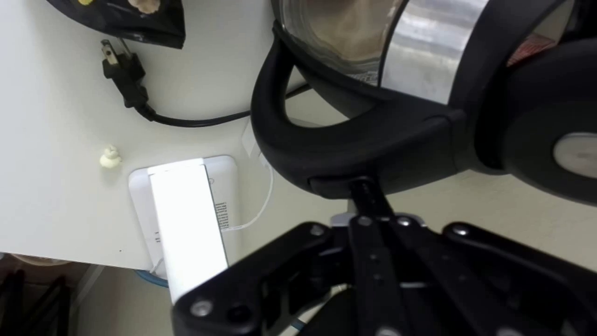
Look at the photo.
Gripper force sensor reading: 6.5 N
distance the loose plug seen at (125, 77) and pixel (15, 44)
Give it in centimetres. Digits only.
7.3

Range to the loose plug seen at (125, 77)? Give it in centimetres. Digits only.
26.8

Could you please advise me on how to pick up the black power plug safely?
Grip its body, not the prongs.

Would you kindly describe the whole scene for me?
A pale tabletop holds a black and silver item with a thick curved handle, a black power plug on a cord, and some white objects. Part of a dark package shows at the top left. A black mechanical gripper reaches in from the bottom of the view.

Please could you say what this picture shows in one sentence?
It shows a black gripper over a light-coloured table with a black-handled item, a power plug and some white objects on it.

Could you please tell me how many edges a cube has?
Twelve edges

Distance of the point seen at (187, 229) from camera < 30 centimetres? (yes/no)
yes

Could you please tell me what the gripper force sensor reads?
The gripper force sensor reads 6.5 N.

